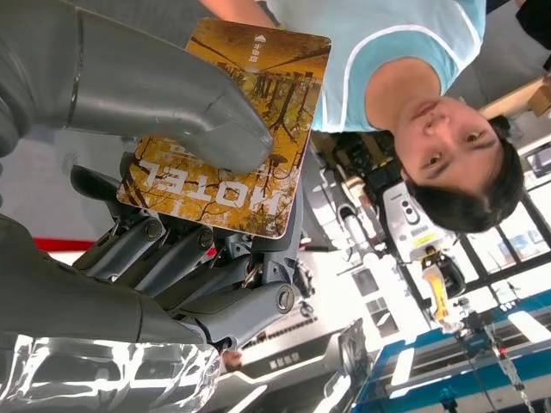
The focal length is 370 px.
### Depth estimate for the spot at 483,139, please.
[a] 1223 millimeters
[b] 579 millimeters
b

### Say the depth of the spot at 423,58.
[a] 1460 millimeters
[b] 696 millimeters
b

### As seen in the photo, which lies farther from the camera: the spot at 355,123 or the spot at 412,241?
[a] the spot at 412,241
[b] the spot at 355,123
a

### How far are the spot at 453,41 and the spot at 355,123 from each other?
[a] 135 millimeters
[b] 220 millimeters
b

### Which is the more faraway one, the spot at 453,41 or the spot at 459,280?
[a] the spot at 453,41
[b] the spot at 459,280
b

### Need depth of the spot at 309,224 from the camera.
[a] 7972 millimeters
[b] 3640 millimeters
b

